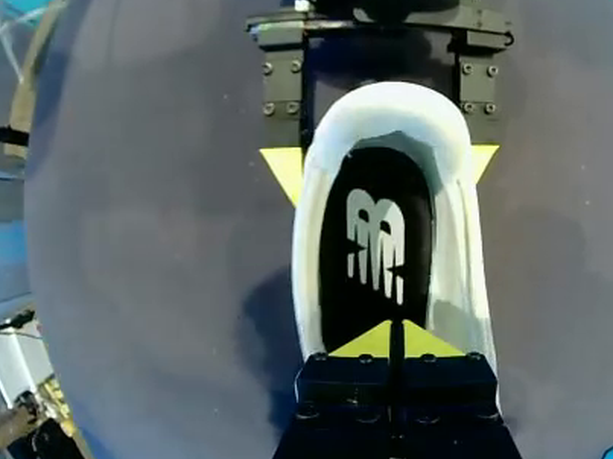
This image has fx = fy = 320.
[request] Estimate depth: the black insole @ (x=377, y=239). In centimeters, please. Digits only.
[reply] 15.8
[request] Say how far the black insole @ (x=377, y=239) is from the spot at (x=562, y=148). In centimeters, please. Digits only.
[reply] 15.6
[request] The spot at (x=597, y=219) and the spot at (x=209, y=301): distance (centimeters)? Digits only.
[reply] 29.6
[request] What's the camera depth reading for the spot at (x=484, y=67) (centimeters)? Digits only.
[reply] 12.6
